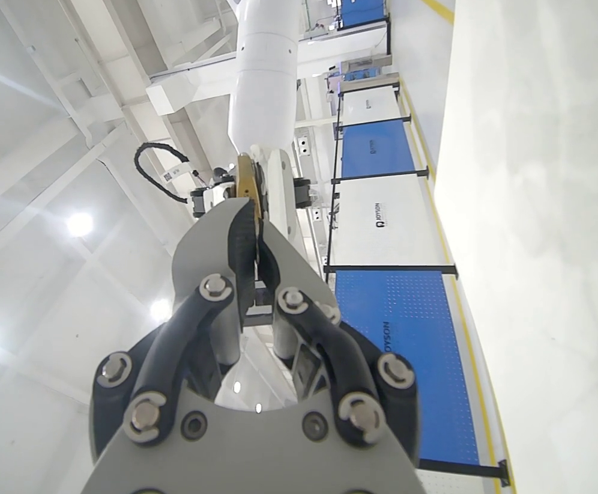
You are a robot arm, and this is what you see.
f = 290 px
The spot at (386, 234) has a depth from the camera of 3.0 m.
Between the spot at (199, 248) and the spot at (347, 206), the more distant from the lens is the spot at (347, 206).
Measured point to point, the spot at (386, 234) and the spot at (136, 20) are 4.2 m apart.
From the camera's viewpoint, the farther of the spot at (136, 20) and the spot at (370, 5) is the spot at (370, 5).
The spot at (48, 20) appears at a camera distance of 2.4 m.
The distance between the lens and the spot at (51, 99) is 2.7 m.
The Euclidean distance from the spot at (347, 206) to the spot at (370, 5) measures 4.3 m.
